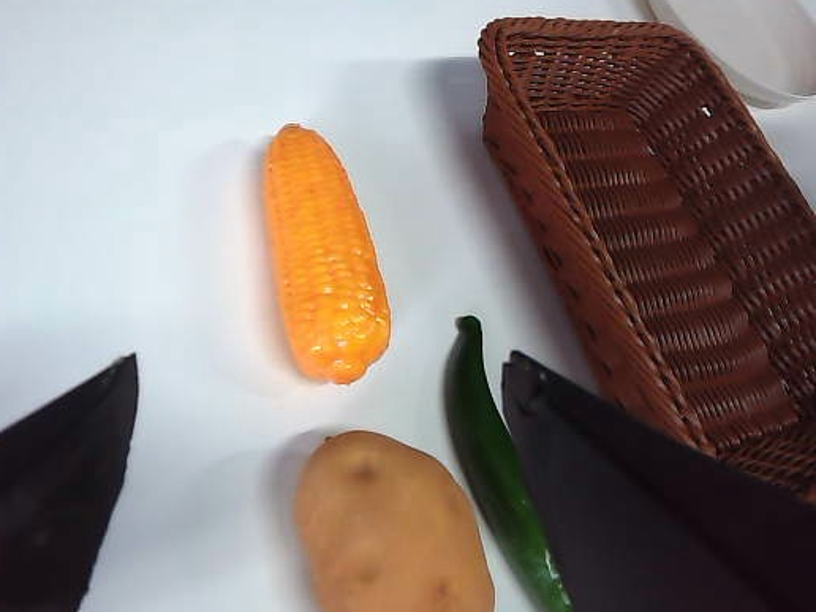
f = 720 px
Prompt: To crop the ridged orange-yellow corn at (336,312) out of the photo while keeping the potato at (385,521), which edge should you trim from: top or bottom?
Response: top

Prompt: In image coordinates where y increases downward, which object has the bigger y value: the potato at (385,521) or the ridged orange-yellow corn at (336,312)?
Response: the potato

